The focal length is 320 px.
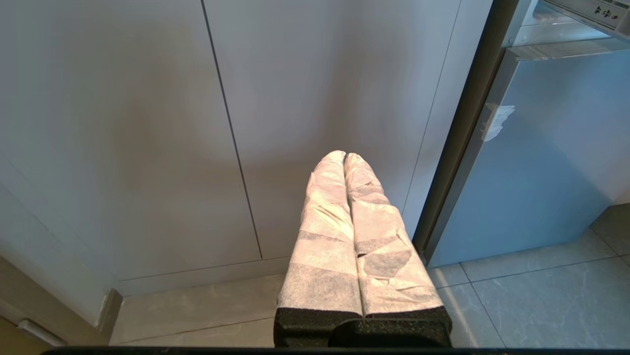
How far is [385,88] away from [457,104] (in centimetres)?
20.0

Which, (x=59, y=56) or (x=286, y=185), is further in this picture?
(x=286, y=185)

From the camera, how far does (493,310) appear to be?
41.68 inches

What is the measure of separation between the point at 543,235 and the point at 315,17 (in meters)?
1.107

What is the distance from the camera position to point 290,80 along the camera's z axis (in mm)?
635

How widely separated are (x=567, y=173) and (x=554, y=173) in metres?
0.043

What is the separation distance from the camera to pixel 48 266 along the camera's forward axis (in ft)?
2.614

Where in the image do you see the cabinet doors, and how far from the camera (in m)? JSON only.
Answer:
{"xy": [222, 124], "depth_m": 0.675}

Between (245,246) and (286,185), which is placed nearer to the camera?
(286,185)

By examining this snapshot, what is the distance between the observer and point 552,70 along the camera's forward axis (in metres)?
0.631

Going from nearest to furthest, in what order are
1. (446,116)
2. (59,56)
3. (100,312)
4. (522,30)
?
(59,56), (522,30), (446,116), (100,312)

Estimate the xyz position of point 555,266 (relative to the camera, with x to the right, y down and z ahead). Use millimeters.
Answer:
(890, 315, 1168)

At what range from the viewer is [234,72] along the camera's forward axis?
602 millimetres

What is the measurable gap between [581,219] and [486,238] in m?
0.358

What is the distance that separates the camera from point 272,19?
550mm

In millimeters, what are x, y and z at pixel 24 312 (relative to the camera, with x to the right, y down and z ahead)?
(-631, 290, 708)

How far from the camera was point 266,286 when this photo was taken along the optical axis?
1129mm

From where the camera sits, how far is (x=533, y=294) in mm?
1095
